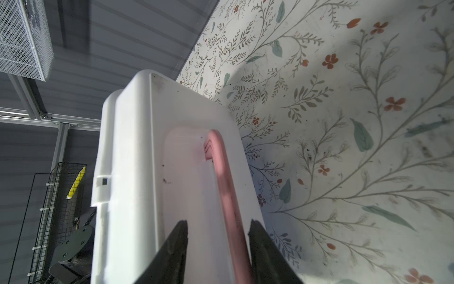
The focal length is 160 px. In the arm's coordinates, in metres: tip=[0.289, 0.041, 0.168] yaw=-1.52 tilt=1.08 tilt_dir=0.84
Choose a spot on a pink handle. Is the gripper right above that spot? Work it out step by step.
Pink handle: at (238, 239)
Spot straight below the gripper: (226, 226)
Offset right in the image ≈ 0.009 m
Offset up in the image ≈ -0.004 m
Image right, in the arm's axes = (cos(yaw), sin(yaw)) = (cos(-1.52), sin(-1.52)) = (0.051, -0.999)
Image up, in the arm's axes = (-sin(yaw), cos(yaw)) = (0.999, 0.051)
Move = offset right · image right + offset up · image up = 0.009 · (0.051, -0.999) + (-0.004) · (0.999, 0.051) = (-0.004, -0.009) m
Target = tip + move = (0.289, 0.041) + (-0.004, -0.009) = (0.285, 0.032) m
Distance to move = √((-0.004)² + (-0.009)²) = 0.010 m
Lined up (within 0.02 m)? 0.010 < 0.02, so yes
